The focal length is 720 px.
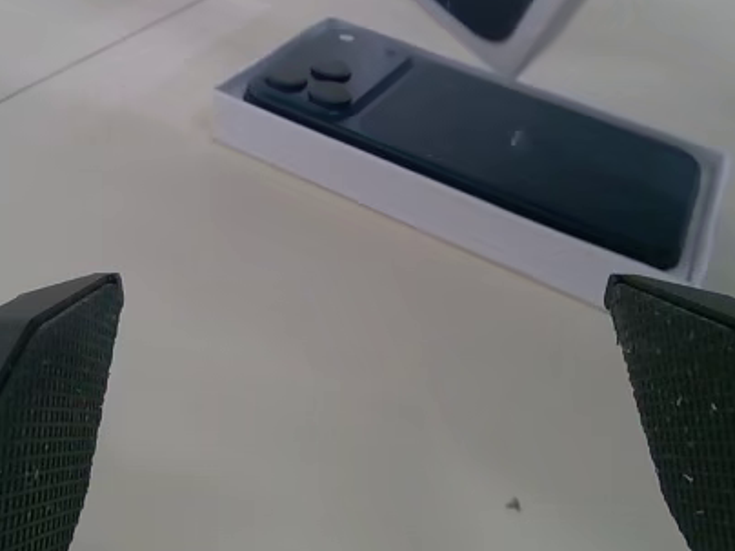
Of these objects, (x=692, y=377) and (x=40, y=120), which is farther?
(x=40, y=120)

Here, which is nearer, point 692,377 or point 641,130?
point 692,377

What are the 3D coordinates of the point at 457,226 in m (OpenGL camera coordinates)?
(0.029, 0.016, -0.237)

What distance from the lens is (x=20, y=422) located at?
0.067 metres

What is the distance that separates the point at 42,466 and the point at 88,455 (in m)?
0.015

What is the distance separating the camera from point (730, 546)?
0.260ft

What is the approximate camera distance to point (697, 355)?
0.279 ft

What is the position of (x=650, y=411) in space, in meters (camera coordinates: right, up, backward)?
(0.036, -0.018, -0.097)

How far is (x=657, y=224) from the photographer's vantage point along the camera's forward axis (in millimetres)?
228

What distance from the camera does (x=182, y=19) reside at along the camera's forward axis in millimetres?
340

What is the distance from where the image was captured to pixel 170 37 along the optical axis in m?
0.325

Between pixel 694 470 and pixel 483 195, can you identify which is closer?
pixel 694 470

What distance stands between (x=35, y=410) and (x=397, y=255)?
0.174 metres

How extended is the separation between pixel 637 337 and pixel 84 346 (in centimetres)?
7.1

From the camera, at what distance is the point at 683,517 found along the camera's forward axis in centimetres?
8.8

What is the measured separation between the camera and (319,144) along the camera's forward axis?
0.242 metres

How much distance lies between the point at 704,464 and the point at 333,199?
0.604 feet

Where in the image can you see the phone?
(499, 142)
